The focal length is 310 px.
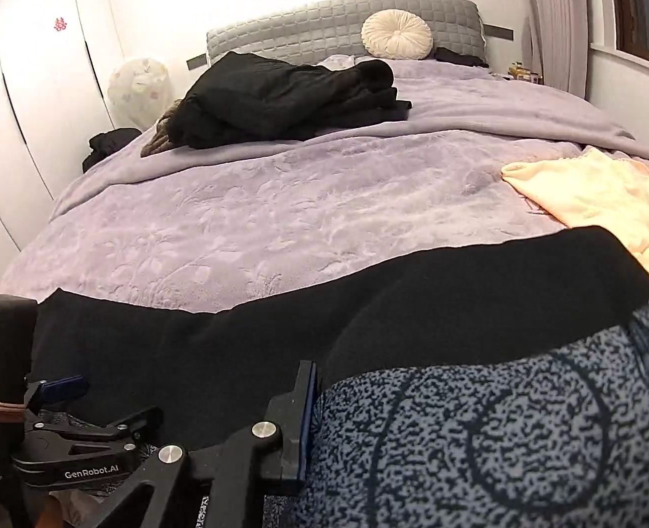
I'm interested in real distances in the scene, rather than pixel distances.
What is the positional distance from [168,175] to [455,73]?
51.00 inches

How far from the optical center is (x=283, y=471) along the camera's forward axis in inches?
2.35

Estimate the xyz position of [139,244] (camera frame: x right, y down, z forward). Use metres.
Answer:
(-0.241, -0.030, 0.348)

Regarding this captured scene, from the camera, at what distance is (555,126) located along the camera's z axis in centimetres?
43.0

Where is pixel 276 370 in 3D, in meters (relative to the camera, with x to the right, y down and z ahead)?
(-0.030, 0.064, 0.178)

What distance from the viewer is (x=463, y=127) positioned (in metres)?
0.45

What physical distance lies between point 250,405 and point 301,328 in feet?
0.19

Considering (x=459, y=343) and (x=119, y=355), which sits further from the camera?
(x=119, y=355)

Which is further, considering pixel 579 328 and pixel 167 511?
pixel 579 328

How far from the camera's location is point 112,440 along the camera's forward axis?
123 mm

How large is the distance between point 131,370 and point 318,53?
1.84m

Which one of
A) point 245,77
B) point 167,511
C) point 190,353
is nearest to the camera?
point 167,511

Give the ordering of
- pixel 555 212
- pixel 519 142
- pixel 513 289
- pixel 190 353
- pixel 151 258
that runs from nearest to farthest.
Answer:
pixel 513 289, pixel 190 353, pixel 555 212, pixel 151 258, pixel 519 142

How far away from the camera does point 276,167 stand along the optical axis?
436 millimetres

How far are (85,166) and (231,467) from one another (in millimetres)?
2089

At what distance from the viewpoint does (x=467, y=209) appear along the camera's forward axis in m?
0.30

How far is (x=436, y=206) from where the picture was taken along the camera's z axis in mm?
312

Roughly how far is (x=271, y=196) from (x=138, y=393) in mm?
285

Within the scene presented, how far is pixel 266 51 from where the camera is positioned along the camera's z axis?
1.50 m

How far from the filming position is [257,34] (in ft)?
4.75

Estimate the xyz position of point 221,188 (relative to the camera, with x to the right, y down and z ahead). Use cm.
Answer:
(-15.1, -11.3, 42.6)

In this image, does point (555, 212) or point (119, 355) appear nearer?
point (119, 355)

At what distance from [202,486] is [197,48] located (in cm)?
247.5
